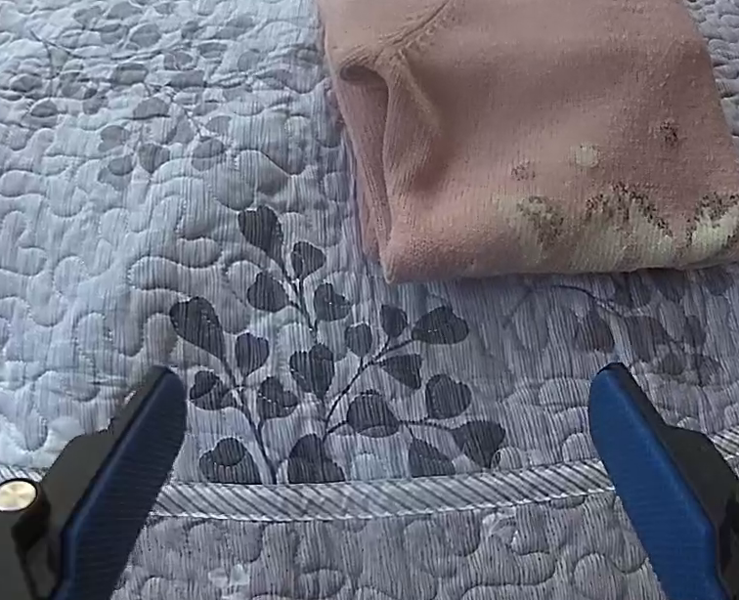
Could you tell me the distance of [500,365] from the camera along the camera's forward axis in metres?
0.293

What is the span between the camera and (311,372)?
0.289 meters

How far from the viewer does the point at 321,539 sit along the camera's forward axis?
0.869 ft

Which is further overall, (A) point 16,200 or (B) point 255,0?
(B) point 255,0

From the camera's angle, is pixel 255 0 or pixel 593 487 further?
pixel 255 0

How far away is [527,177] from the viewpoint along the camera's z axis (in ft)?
0.946

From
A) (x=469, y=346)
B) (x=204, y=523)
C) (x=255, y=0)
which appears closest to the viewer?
(x=204, y=523)

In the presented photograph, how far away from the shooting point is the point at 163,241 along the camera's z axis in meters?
0.300

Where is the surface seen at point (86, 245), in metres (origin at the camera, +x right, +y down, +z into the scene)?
(-0.155, -0.026, 0.303)

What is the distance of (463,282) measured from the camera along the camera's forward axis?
31.1 cm

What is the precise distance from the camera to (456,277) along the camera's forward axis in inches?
11.09

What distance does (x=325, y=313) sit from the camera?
0.303 metres

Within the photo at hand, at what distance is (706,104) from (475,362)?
0.652 ft

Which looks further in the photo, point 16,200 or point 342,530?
point 16,200

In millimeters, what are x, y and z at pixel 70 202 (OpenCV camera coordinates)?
(-174, -51, 316)

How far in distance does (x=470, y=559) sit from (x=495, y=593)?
0.021 metres

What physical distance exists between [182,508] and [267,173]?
186mm

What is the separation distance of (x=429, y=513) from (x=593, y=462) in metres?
0.085

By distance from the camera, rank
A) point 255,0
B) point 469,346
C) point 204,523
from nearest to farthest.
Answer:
point 204,523, point 469,346, point 255,0

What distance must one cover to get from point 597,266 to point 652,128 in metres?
0.084

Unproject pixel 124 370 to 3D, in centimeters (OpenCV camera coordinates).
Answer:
(-11.8, 3.7, 27.5)

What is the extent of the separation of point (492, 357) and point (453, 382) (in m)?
0.024

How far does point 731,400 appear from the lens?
0.290 metres
